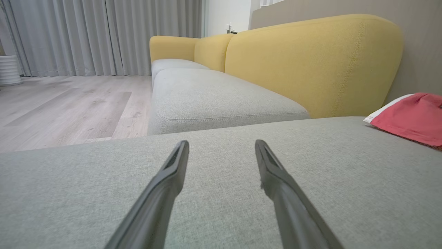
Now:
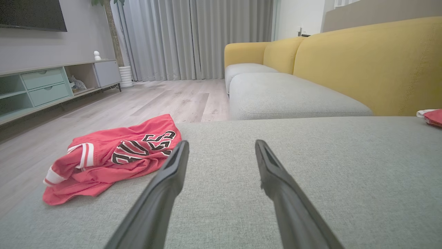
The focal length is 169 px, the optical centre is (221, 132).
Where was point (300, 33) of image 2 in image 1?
[229, 31]
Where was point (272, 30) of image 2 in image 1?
[201, 27]
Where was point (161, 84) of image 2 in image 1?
[66, 81]
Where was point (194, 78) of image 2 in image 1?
[114, 73]
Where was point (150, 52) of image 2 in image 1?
[49, 38]
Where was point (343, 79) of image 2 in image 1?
[274, 77]
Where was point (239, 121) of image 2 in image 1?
[137, 143]
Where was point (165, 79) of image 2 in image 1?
[74, 73]
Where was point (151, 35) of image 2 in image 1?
[49, 17]
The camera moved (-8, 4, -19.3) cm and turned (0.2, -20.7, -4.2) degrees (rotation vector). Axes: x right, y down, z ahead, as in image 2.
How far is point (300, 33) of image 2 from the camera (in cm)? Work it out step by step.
Match in image 1: (229, 31)
Lens distortion: small
Corrected for the turn = (229, 31) rotated by (-0.2, 20.7, 4.2) degrees = (303, 25)
Parallax in y = 25 - 33 = -8 px, too small to triangulate
Depth by eye ≈ 205.9 cm
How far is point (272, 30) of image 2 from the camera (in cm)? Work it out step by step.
Match in image 1: (201, 27)
Lens distortion: small
Corrected for the turn = (201, 27) rotated by (-0.2, 20.7, 4.2) degrees = (271, 26)
Parallax in y = 26 - 30 = -4 px, too small to triangulate
Depth by eye ≈ 328.0 cm
